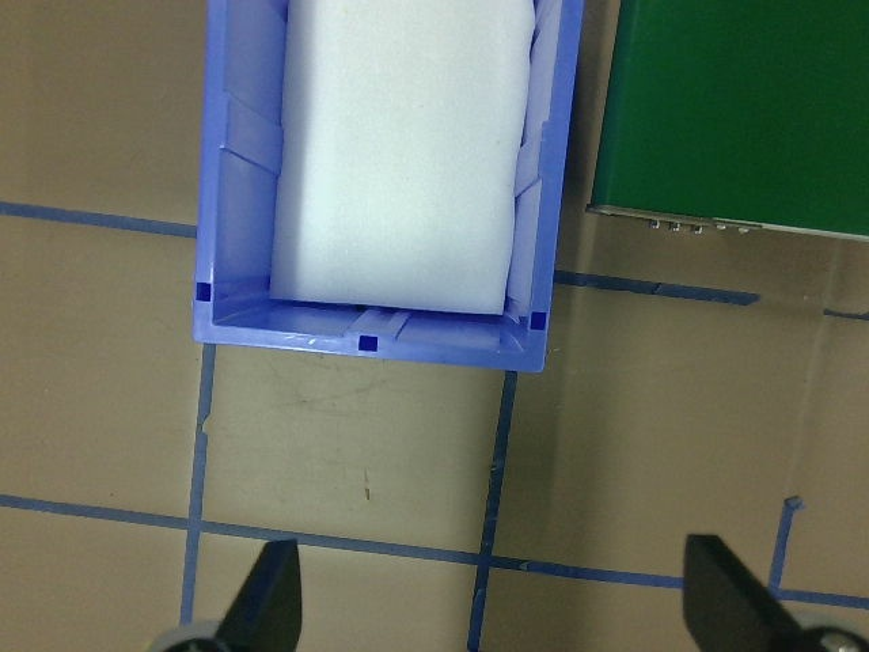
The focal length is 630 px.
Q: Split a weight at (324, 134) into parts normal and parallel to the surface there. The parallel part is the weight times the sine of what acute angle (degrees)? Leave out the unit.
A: 1
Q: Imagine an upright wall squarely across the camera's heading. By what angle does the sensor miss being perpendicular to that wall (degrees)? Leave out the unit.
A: 7
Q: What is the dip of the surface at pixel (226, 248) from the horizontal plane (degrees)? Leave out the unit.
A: 88
